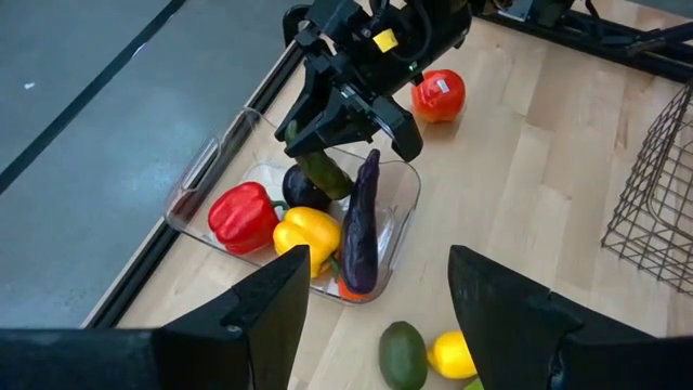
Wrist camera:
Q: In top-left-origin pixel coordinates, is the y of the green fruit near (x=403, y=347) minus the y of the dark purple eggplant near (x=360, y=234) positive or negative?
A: positive
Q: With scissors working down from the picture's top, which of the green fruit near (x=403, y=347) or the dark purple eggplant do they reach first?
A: the dark purple eggplant
